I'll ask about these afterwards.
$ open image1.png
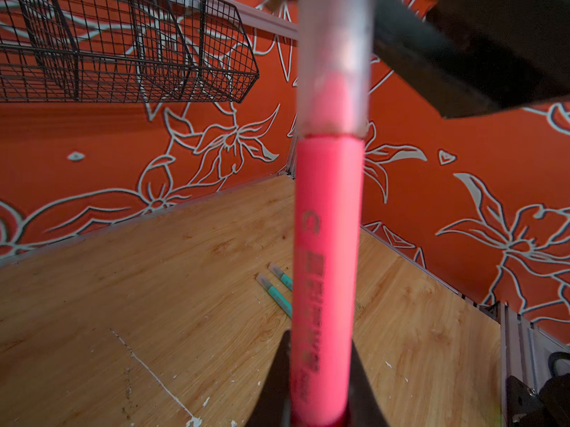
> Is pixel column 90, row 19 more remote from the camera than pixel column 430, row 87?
Yes.
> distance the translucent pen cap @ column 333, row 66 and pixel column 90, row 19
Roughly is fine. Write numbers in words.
Forty-eight centimetres.
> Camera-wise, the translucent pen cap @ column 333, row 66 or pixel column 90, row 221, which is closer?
The translucent pen cap @ column 333, row 66.
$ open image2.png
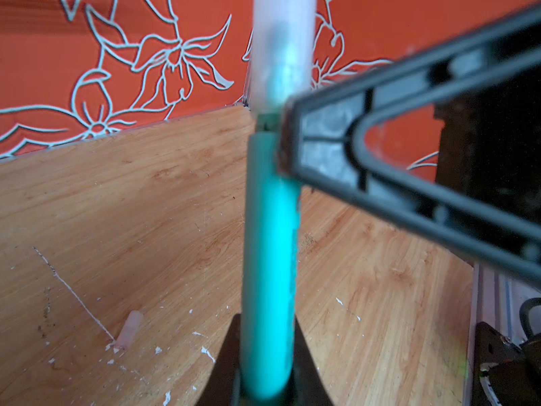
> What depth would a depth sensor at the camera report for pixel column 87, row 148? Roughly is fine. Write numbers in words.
Forty-two centimetres.
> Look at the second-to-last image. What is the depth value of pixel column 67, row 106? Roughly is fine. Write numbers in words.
Forty centimetres.
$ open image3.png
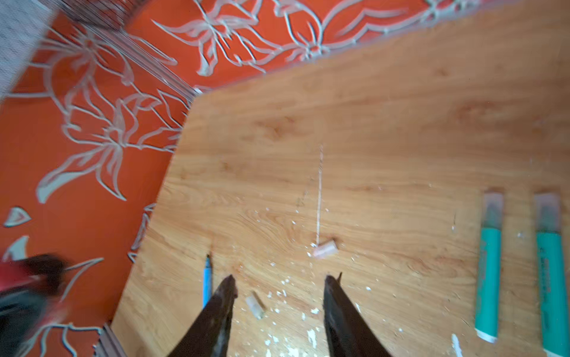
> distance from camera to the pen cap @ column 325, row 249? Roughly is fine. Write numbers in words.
Thirty centimetres.
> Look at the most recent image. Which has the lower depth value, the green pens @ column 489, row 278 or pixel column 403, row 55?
The green pens @ column 489, row 278.
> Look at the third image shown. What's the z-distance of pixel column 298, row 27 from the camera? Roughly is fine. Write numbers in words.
Forty-two centimetres.
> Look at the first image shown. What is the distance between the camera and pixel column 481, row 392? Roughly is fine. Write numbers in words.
Thirty-nine centimetres.
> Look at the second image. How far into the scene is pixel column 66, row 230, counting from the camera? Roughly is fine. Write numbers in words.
Thirty-one centimetres.
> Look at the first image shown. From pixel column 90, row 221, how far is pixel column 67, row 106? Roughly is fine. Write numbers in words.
Twenty-one centimetres.
